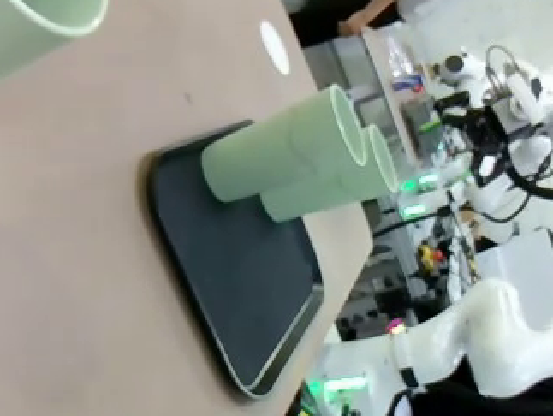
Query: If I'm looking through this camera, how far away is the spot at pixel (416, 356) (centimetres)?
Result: about 107.3 cm
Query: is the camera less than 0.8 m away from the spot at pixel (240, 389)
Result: yes
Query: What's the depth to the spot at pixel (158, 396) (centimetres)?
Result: about 47.1 cm
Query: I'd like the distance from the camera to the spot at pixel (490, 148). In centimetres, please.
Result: about 92.3 cm
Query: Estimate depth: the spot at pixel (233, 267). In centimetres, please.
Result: about 65.3 cm
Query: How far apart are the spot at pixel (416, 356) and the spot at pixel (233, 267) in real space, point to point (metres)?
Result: about 0.553 m
